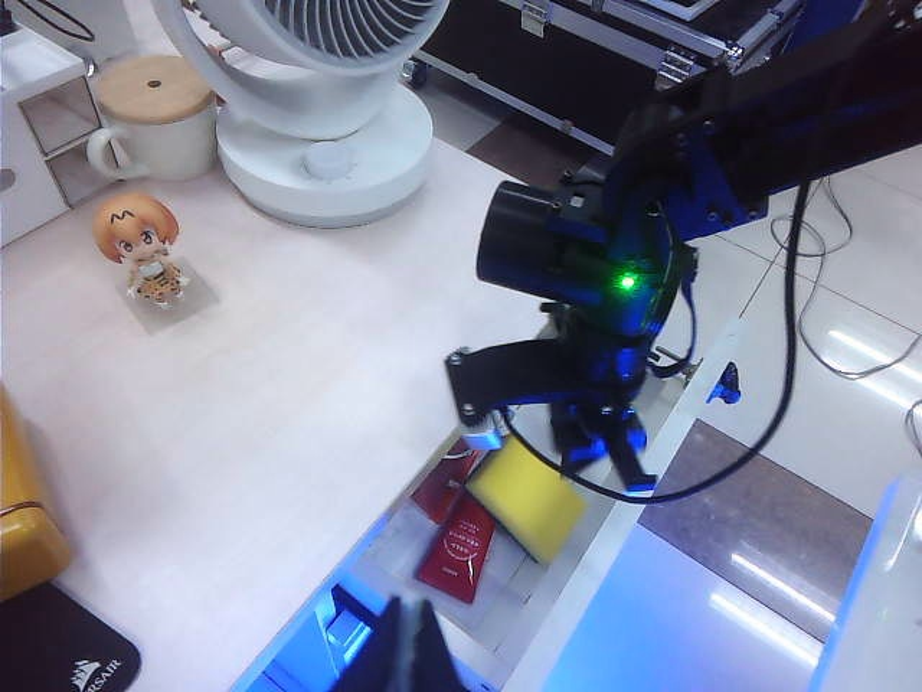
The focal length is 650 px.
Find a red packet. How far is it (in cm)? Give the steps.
Pixel: (453, 565)
Endpoints: (443, 589), (482, 508)
Size in pixels = sqrt((482 - 443)**2 + (589 - 508)**2) = 90 px
Physical size ~ 7.9 cm
Distance from the camera = focal length * physical size / size in pixels = 650 * 7.9 / 90 = 57.1 cm
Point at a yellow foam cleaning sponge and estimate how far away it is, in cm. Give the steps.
Pixel: (529, 498)
Endpoints: (490, 458), (568, 536)
Size in pixels = sqrt((568 - 490)**2 + (536 - 458)**2) = 110 px
Physical size ~ 10.1 cm
Distance from the camera = focal length * physical size / size in pixels = 650 * 10.1 / 110 = 59.7 cm
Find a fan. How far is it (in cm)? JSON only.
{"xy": [324, 143], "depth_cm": 60.4}
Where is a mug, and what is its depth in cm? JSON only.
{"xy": [177, 150], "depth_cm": 60.8}
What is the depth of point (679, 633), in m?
1.173
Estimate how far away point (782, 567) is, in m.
1.269
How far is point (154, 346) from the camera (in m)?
0.520
